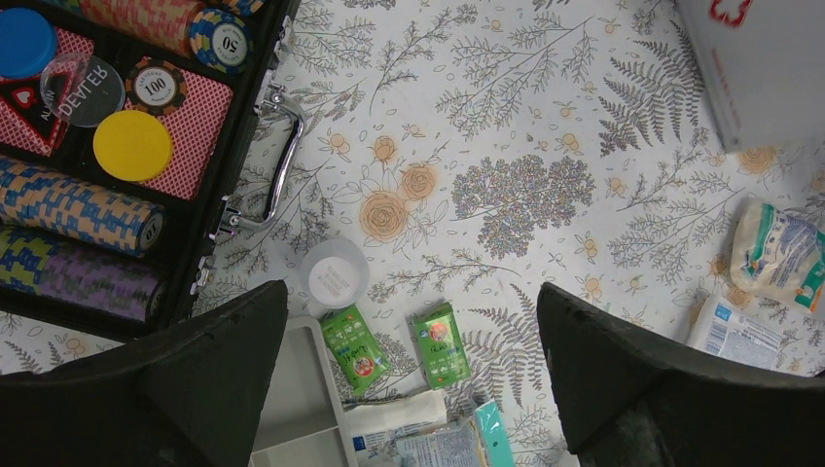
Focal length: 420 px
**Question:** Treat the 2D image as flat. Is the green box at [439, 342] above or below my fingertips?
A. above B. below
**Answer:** B.

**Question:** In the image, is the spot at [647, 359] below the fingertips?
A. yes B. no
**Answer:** A.

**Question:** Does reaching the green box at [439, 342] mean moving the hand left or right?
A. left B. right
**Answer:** B.

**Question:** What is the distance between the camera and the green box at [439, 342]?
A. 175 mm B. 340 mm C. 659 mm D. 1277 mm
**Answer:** B.

